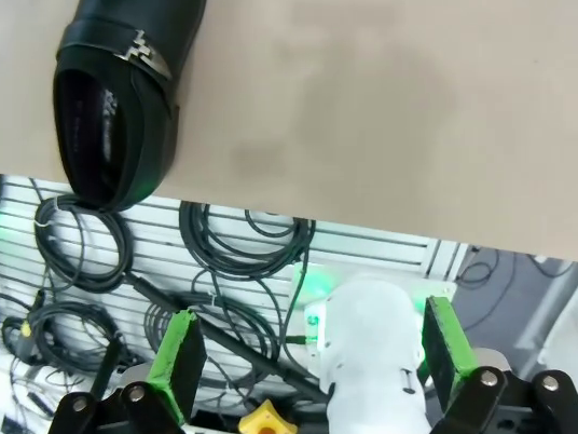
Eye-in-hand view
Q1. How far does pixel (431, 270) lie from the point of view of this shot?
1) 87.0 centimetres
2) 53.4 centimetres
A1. 2

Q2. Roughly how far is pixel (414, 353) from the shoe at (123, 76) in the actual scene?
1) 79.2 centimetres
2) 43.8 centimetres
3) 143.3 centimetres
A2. 2

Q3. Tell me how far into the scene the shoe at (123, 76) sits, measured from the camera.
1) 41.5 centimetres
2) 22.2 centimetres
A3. 2

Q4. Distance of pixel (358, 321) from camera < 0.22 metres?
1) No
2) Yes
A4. 1

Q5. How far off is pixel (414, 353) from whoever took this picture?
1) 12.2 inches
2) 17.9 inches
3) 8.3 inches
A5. 2

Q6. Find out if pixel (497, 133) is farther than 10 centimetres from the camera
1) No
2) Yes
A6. 2

